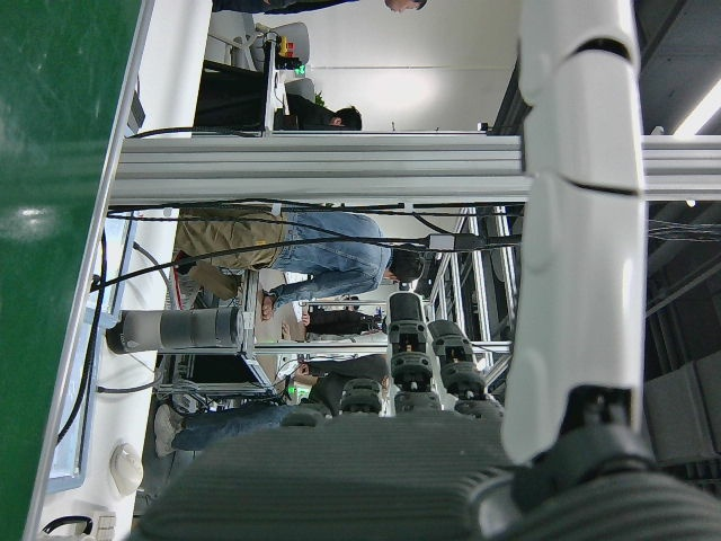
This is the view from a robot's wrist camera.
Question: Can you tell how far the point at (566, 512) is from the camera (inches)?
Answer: about 2.5 inches

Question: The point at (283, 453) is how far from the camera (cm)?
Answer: about 8.7 centimetres

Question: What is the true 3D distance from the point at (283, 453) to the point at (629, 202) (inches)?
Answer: about 2.5 inches

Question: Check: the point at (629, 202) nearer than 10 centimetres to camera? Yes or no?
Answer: yes

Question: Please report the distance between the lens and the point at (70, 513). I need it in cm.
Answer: about 77.1 centimetres

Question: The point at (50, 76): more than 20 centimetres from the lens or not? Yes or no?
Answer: yes

